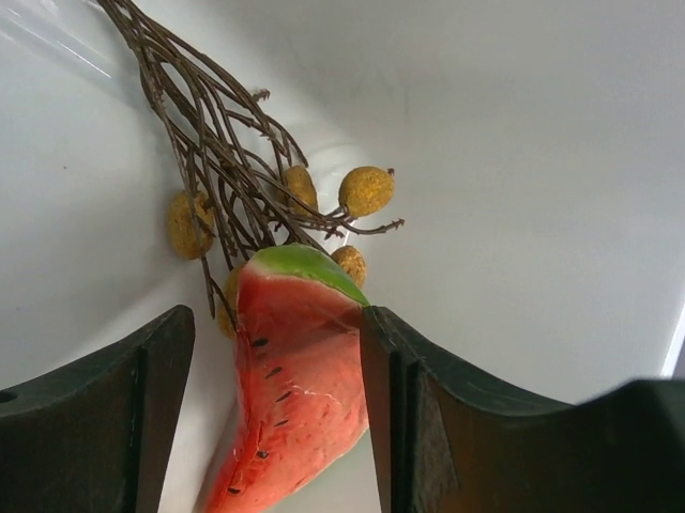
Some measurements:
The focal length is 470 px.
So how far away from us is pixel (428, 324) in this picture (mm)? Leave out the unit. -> 214
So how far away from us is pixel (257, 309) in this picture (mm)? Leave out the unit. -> 134
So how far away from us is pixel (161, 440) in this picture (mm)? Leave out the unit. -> 103
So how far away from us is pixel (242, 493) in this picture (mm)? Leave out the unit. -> 191
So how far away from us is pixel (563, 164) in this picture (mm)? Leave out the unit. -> 178
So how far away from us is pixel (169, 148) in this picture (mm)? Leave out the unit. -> 151
